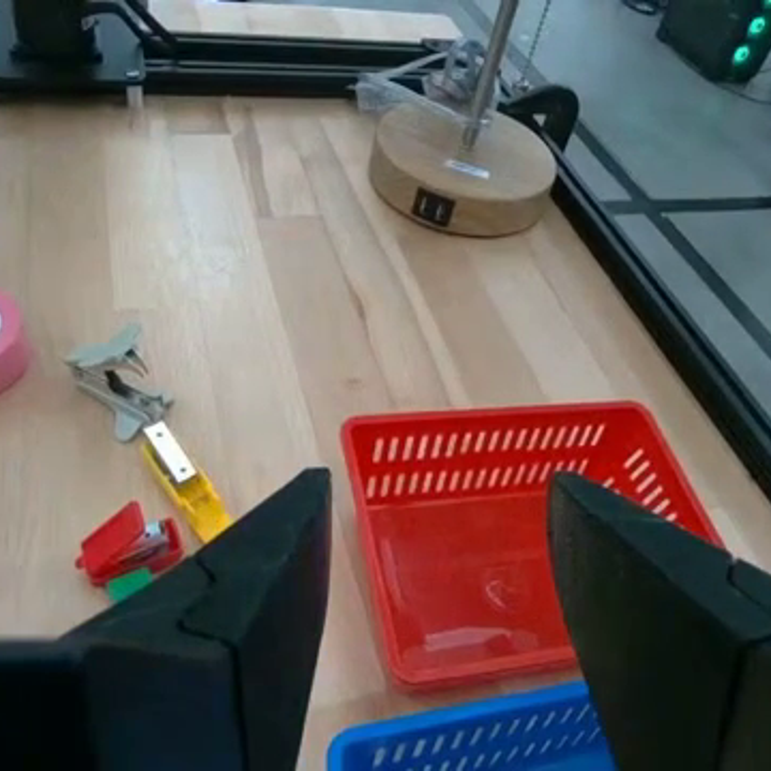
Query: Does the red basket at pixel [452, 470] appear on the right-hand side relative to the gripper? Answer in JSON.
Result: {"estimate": true}
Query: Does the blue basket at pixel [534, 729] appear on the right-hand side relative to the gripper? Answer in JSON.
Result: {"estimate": true}
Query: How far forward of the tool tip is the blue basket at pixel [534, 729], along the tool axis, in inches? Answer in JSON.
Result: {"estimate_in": 3.7}
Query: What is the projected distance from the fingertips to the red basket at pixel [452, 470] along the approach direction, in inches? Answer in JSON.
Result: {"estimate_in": 8.1}
